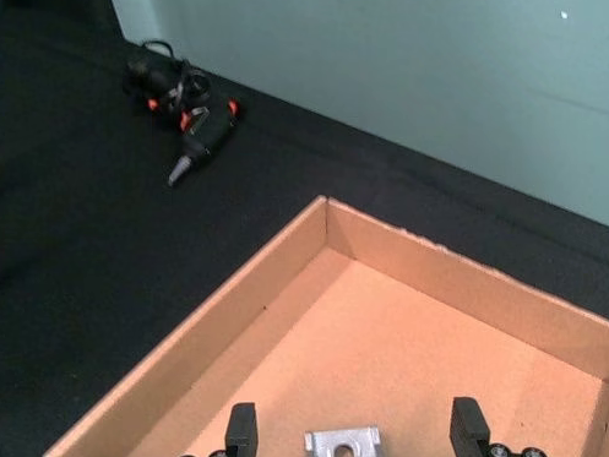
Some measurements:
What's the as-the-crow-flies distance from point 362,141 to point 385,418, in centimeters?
Roughly 24.9 cm
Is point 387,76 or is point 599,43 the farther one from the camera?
Point 387,76
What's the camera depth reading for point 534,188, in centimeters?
Roughly 66.4 cm
